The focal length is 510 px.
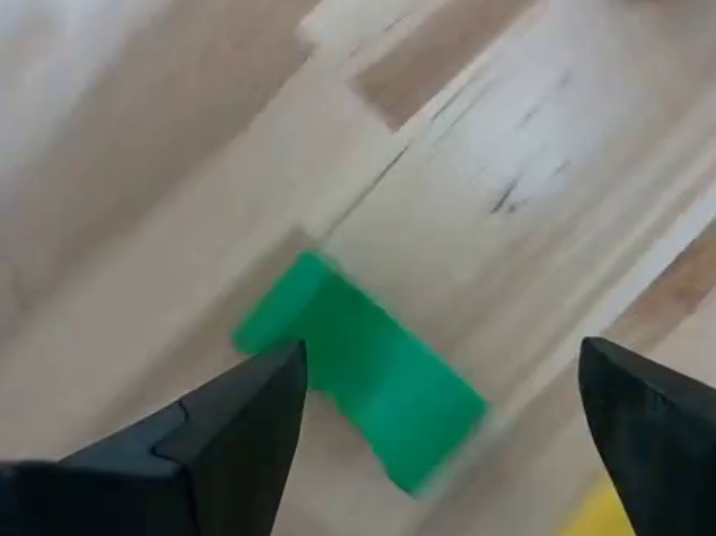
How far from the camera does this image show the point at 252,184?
0.499ft

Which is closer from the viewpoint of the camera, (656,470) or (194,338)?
(656,470)

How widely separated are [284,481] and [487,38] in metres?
0.14

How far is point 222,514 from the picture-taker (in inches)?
2.67

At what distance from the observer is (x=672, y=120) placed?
0.15 meters

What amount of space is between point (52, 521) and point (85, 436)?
0.13 m

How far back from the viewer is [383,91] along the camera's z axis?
0.15m

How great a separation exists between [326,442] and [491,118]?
0.359 feet

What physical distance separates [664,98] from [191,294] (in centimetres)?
15.7

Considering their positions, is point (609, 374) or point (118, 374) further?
point (118, 374)

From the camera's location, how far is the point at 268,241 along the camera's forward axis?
0.499 feet

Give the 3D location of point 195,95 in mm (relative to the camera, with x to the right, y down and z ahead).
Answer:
(-47, -50, 152)

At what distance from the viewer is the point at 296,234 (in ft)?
0.50

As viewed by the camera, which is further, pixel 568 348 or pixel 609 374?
pixel 568 348

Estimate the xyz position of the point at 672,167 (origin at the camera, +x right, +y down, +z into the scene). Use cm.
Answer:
(9.9, -3.2, 15.2)

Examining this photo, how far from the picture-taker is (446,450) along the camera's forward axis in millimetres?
138

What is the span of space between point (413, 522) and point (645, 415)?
9.5 cm

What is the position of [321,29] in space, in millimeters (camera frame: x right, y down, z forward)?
(-10, -71, 153)

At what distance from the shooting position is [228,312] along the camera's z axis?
152 mm

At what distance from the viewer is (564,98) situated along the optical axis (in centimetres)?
15.3

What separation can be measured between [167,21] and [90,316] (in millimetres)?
88
